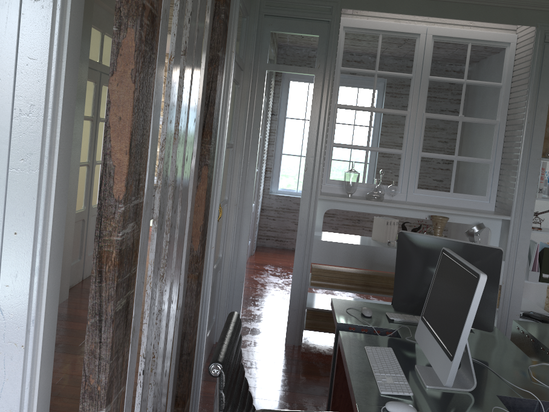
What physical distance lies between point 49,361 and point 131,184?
775 mm

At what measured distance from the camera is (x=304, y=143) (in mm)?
8041

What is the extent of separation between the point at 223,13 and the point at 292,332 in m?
2.68

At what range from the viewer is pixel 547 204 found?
16.7ft

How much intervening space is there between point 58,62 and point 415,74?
3.41 meters

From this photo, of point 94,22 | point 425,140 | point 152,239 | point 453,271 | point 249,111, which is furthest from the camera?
point 94,22

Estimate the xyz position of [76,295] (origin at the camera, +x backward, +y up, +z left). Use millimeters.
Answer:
(-4925, -814, 1807)

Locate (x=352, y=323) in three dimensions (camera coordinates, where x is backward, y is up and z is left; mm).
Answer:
(-2714, -582, -389)

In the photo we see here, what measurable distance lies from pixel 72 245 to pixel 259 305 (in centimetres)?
182

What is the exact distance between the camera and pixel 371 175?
452cm

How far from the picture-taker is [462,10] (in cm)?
400

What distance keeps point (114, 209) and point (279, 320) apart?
3.71 meters

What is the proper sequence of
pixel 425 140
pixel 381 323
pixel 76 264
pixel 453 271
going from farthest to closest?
pixel 76 264 > pixel 425 140 > pixel 381 323 > pixel 453 271

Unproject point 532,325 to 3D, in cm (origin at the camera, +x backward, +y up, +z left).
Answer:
(-303, -66, -143)

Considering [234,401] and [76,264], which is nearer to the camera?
[234,401]

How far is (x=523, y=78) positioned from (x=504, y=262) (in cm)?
144

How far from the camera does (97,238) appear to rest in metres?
1.34

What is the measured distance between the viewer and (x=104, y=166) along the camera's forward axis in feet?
4.32

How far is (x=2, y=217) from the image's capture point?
162 cm

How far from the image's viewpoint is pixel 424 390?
6.71 feet

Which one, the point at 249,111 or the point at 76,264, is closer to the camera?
the point at 249,111

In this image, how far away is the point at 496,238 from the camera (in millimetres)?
4380

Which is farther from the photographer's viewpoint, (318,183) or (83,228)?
(83,228)
